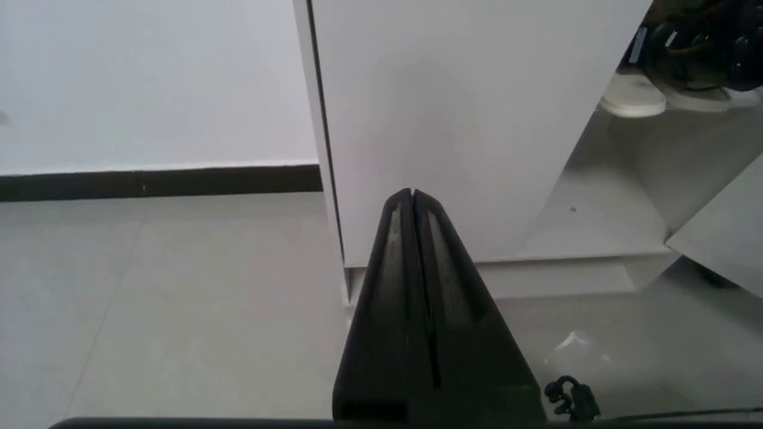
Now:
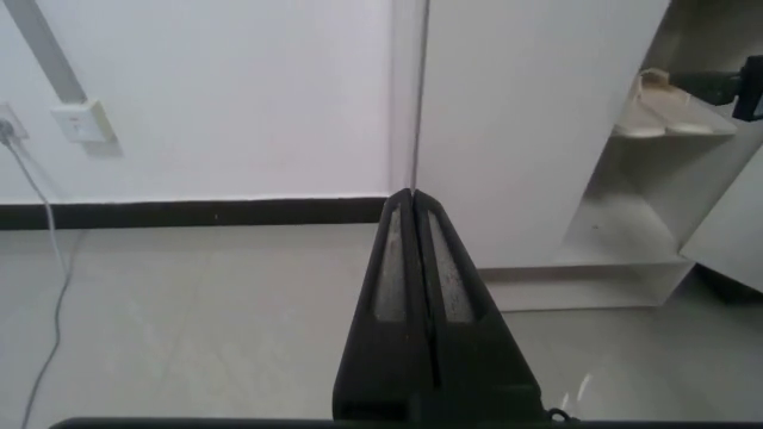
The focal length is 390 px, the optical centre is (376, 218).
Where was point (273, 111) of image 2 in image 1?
[179, 65]
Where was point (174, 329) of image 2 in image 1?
[88, 323]
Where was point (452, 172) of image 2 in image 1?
[374, 163]
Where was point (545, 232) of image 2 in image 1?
[504, 227]
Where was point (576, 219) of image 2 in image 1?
[550, 200]
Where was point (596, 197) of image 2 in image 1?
[579, 170]
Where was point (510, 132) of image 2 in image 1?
[448, 114]
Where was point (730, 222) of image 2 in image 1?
[734, 217]
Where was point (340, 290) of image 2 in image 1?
[278, 275]
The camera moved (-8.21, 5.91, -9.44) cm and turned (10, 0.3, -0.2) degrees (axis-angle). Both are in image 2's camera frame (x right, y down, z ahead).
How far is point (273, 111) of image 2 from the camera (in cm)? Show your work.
Same point in image 1: (179, 65)
Lens distortion: small
With the camera's turn undone = (179, 65) rotated by (-10, -0.3, 0.2) degrees = (187, 138)
Shift in x = 187 - 273 = -86 px
Pixels from centre = 187 - 376 = -189 px
Depth = (focal length × move right - pixels from centre × move ahead) / shift = (390 × (-8.21) - (-189) × (-9.44)) / (-86) = (-3201.9 - 1784.16) / (-86) = -4986.06 / (-86) = 58.0 cm
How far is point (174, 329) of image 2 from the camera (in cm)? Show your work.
Same point in image 1: (88, 323)
Lens distortion: small
With the camera's turn undone = (88, 323) rotated by (-10, -0.3, 0.2) degrees = (65, 400)
Shift in x = 65 - 174 = -109 px
Pixels from centre = 65 - 376 = -311 px
Depth = (focal length × move right - pixels from centre × move ahead) / shift = (390 × (-8.21) - (-311) × (-9.44)) / (-109) = (-3201.9 - 2935.84) / (-109) = -6137.74 / (-109) = 56.3 cm
